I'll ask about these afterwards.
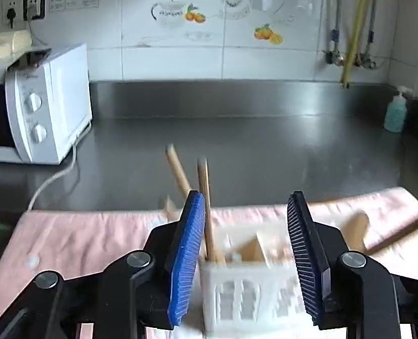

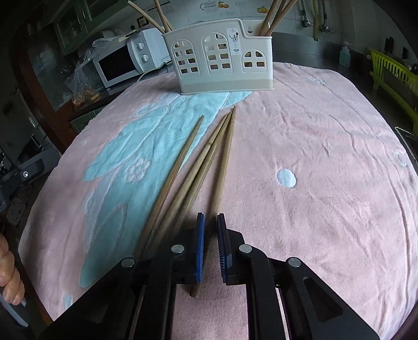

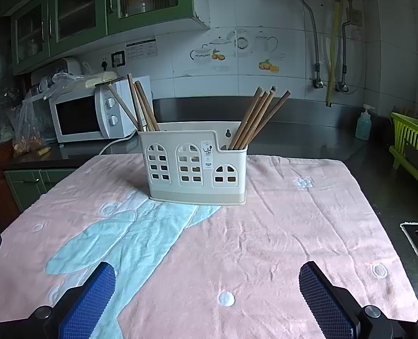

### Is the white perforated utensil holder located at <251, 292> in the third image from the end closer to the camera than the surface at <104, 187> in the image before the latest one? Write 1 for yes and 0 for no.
0

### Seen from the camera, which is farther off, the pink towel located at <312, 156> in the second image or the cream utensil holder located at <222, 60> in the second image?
the cream utensil holder

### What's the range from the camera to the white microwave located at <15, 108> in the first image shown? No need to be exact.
around 61 centimetres

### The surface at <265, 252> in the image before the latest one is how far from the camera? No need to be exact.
around 11 centimetres

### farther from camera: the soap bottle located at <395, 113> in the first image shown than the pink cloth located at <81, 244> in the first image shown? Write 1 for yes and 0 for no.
1

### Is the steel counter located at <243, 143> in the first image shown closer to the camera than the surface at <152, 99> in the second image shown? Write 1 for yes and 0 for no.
0

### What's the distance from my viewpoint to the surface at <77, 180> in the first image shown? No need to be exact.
around 67 centimetres

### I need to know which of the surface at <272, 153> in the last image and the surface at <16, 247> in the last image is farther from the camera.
the surface at <272, 153> in the last image

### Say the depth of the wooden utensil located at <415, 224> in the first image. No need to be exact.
around 26 centimetres

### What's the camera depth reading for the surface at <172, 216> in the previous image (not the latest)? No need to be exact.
around 14 centimetres

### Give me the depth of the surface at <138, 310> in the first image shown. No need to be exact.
around 7 centimetres

